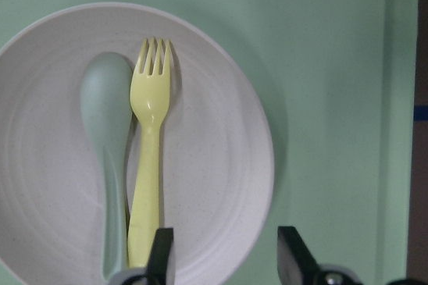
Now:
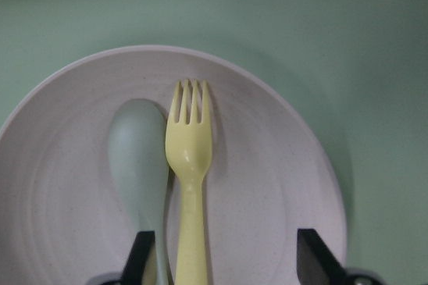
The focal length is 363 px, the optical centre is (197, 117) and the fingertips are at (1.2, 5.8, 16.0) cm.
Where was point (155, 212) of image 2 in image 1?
[118, 152]
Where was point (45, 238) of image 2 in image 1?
[19, 171]
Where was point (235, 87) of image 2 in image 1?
[194, 46]
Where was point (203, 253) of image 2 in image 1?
[157, 189]
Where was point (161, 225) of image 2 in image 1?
[122, 163]
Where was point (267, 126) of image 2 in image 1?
[219, 83]
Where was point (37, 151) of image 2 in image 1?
[17, 92]
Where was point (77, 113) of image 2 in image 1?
[55, 61]
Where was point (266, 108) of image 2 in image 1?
[218, 66]
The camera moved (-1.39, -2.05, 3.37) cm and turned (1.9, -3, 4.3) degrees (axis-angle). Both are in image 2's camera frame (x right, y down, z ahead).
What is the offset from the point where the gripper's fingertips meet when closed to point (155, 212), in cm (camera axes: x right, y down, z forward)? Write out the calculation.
In image 1: (118, 152)
Lens distortion: small
With the camera's turn undone = (118, 152) rotated by (-1.9, 3, -4.3) degrees = (141, 169)
Shift in y = 169 - 212 = -43 px
Pixels from centre = 169 - 117 = 52 px
Depth = (focal length × move down - pixels from centre × move ahead) / shift = (363 × (-2.05) - 52 × 3.37) / (-43) = (-744.15 - 175.24) / (-43) = -919.39 / (-43) = 21.4 cm
Right of the camera = (x - centre x) × depth / focal length = (155 - 197) × 21.4 / 363 = -2.5 cm
Down from the camera = (y - centre y) × depth / focal length = (212 - 117) × 21.4 / 363 = 5.6 cm
Offset = (right, down, depth) - fingertips = (-2.5, 5.6, 21.4) - (1.2, 5.8, 16.0) = (-3.7, -0.2, 5.4) cm
Between the fingers? no
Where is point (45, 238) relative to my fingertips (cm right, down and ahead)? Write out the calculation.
In image 1: (19, 171)
Lens distortion: small
With the camera's turn undone = (19, 171) rotated by (-1.9, 3, -4.3) degrees = (46, 194)
Shift in y = 194 - 238 = -44 px
Pixels from centre = 194 - 117 = 77 px
Depth = (focal length × move down - pixels from centre × move ahead) / shift = (363 × (-2.05) - 77 × 3.37) / (-44) = (-744.15 - 259.49) / (-44) = -1003.64 / (-44) = 22.8 cm
Right of the camera = (x - centre x) × depth / focal length = (45 - 197) × 22.8 / 363 = -9.5 cm
Down from the camera = (y - centre y) × depth / focal length = (238 - 117) × 22.8 / 363 = 7.6 cm
Offset = (right, down, depth) - fingertips = (-9.5, 7.6, 22.8) - (1.2, 5.8, 16.0) = (-10.7, 1.8, 6.8) cm
Between the fingers? no
